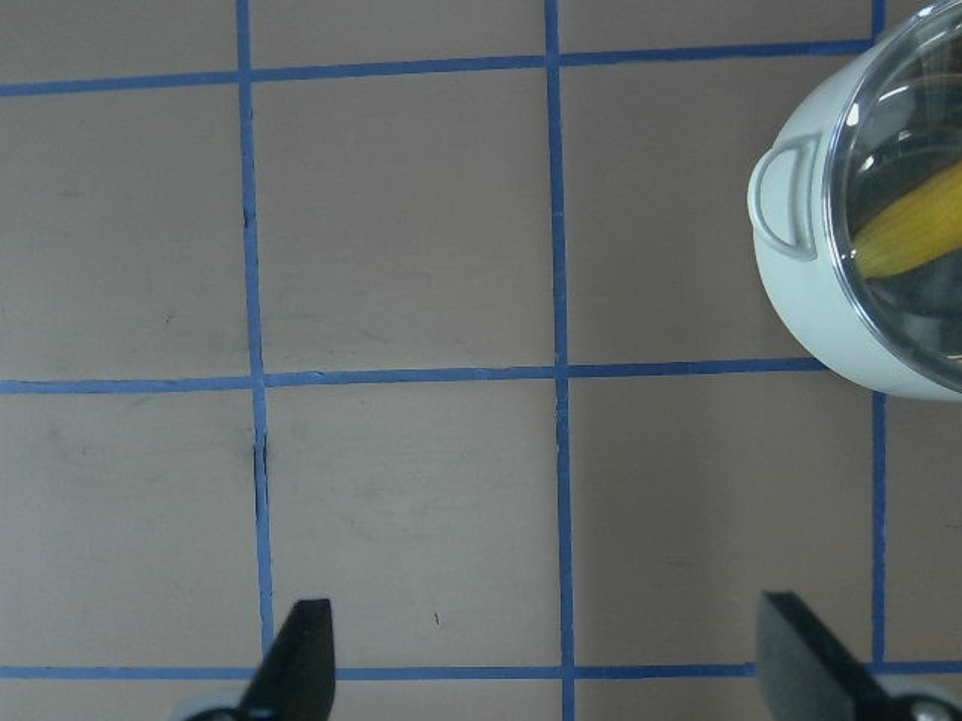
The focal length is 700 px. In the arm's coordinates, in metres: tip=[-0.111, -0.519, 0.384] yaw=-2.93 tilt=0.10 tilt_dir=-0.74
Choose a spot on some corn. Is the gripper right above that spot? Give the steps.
Corn: pixel (920, 229)
Going straight down, the gripper lands at: (529, 423)
Gap right in the image ≈ 0.249 m
Gap up in the image ≈ 0.132 m
Image right, in the arm's axes = (cos(yaw), sin(yaw)) = (cos(-2.93), sin(-2.93)) = (-0.978, -0.210)
Image up, in the arm's axes = (-sin(yaw), cos(yaw)) = (0.210, -0.978)
Move = gap right × image right + gap up × image up = 0.249 × (-0.978, -0.210) + 0.132 × (0.210, -0.978) = (-0.216, -0.181) m
Target = tip + move = (-0.111, -0.519) + (-0.216, -0.181) = (-0.327, -0.700) m
Length of the move = √((-0.216)² + (-0.181)²) = 0.282 m
Lined up (within 0.02 m)? 0.282 ≥ 0.02, so no
